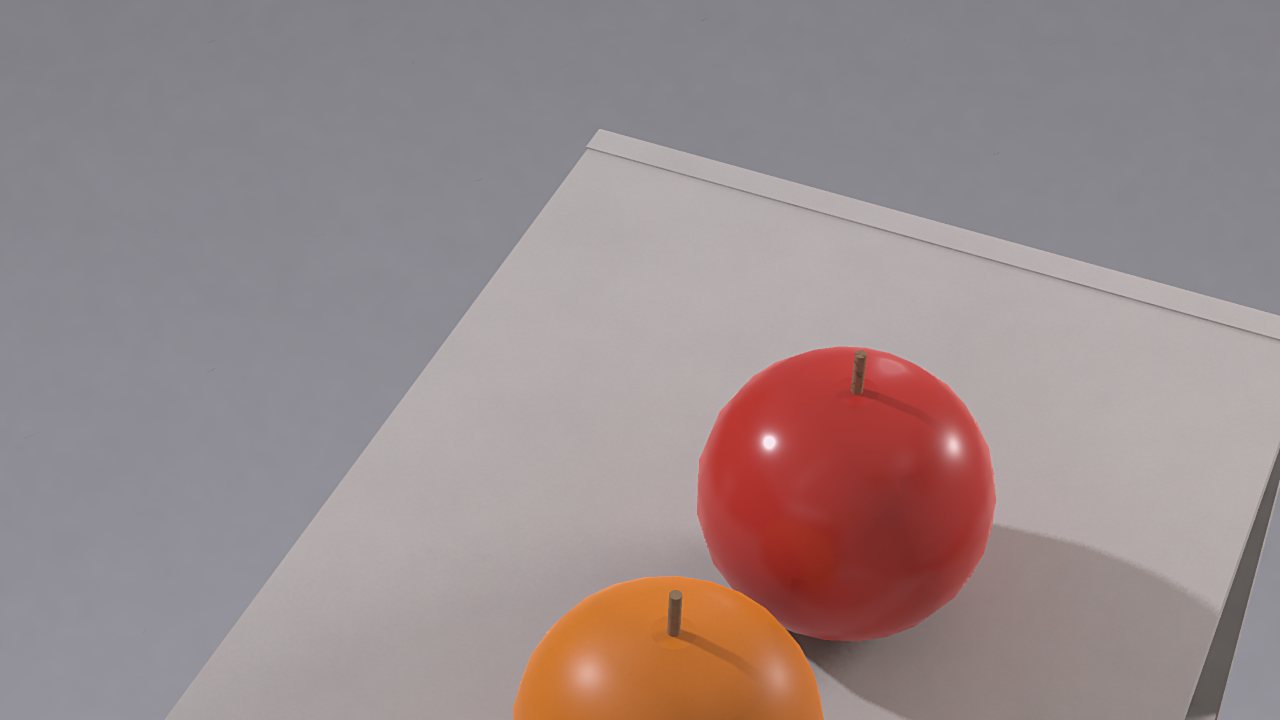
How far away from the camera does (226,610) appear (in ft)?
7.13

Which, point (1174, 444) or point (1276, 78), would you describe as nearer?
point (1174, 444)

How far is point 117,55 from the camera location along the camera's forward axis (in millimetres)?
2766

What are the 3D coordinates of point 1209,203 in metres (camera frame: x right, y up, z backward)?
(0.569, 0.156, -2.628)

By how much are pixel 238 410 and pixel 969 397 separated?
1.78 meters

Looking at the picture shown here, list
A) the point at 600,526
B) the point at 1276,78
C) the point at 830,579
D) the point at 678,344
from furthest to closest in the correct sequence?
the point at 1276,78, the point at 678,344, the point at 600,526, the point at 830,579

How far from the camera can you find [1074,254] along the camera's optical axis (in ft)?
8.40

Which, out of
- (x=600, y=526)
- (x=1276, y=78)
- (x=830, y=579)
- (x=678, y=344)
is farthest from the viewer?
(x=1276, y=78)

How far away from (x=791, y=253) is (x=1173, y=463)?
0.375ft

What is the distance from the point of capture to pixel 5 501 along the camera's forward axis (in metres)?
2.26

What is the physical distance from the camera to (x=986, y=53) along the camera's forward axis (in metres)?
2.81

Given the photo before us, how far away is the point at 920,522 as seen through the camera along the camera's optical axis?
0.53 metres

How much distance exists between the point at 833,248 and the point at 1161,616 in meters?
0.14

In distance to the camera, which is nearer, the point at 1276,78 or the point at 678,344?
the point at 678,344

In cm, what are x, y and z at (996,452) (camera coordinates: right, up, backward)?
(8.4, -2.2, -61.7)

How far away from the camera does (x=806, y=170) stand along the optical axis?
2.65 meters

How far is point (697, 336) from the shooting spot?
25.39 inches

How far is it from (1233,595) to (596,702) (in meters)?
0.28

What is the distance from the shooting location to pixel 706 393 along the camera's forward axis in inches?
24.77

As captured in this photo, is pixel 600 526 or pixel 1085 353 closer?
pixel 600 526

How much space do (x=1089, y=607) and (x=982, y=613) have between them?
0.95 inches

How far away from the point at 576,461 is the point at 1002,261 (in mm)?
132

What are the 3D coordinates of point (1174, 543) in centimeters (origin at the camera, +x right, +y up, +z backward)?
(12.1, -4.2, -59.6)
